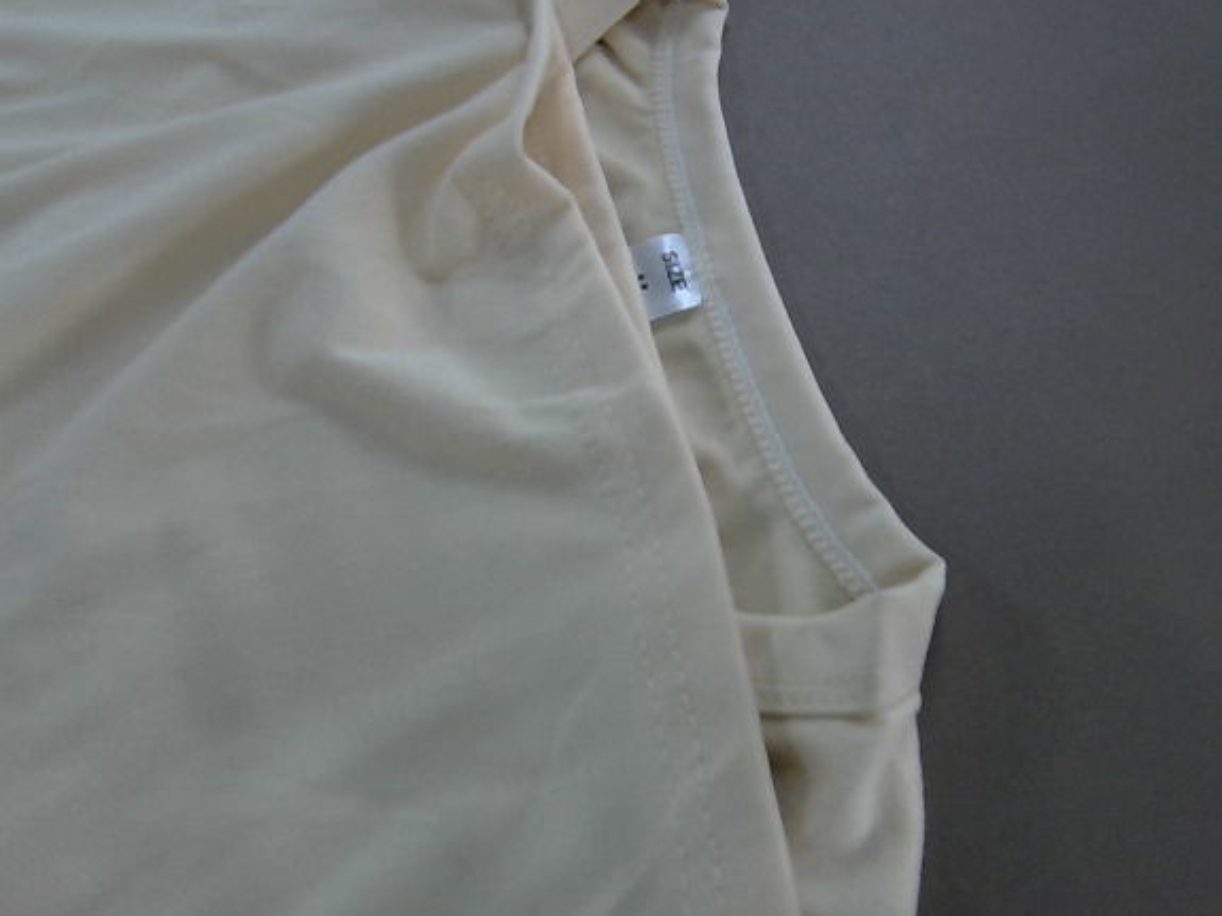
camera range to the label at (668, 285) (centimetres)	21.2
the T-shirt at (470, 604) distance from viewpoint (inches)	7.4
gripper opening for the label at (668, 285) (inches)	0.5
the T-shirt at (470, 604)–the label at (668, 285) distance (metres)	0.079
